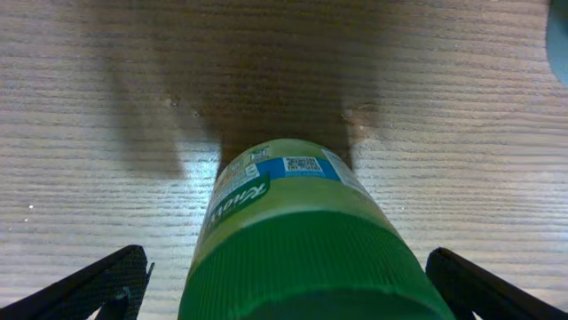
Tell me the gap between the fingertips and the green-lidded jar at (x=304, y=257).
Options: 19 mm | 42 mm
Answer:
42 mm
